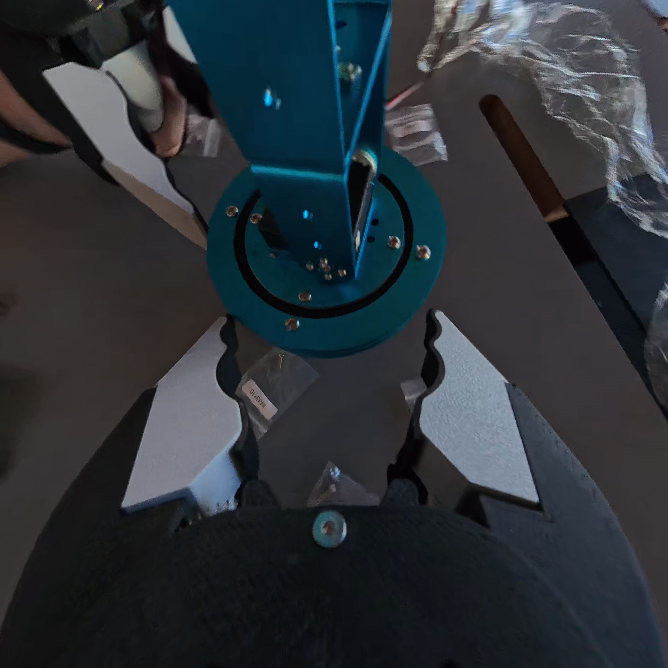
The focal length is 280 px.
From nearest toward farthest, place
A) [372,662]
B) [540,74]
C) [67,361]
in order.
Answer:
[372,662] < [67,361] < [540,74]

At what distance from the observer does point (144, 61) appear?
0.157 meters

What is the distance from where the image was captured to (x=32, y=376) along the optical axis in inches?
8.47

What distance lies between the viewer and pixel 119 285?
0.228 meters

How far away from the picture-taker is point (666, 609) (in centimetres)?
15.5

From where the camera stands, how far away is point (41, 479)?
0.196 metres

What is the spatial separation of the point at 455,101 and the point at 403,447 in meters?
0.290

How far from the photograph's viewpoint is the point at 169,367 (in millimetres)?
209

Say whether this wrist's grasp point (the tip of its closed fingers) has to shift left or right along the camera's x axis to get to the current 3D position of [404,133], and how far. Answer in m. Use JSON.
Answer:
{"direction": "right", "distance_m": 0.062}

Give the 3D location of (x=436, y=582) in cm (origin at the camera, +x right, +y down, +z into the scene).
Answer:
(1.6, 3.9, 4.4)

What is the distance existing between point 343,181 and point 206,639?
0.298ft

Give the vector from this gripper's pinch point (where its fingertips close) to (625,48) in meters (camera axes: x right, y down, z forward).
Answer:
(0.240, -0.221, 0.077)

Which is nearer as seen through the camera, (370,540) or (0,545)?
(370,540)

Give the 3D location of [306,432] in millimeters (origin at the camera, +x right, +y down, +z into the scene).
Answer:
(-19, 67, 192)

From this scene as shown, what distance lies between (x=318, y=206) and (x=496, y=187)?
0.688 feet

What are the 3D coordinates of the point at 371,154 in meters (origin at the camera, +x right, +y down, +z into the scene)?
(0.016, -0.076, 0.118)

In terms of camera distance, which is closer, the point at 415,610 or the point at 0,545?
the point at 415,610

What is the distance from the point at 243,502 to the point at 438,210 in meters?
0.138

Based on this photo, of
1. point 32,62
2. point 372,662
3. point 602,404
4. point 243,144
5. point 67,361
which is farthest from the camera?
point 67,361

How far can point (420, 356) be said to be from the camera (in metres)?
0.198

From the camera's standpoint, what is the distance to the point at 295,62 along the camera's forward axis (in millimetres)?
49

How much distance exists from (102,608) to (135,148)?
17.5 centimetres

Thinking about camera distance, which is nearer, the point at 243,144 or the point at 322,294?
the point at 243,144

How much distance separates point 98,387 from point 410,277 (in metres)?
0.235

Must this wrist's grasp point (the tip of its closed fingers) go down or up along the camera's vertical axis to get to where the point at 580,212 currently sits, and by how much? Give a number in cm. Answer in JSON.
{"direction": "up", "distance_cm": 7.9}

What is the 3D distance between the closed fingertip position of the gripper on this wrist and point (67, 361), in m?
0.216

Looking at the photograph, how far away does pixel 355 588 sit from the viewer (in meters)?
0.043
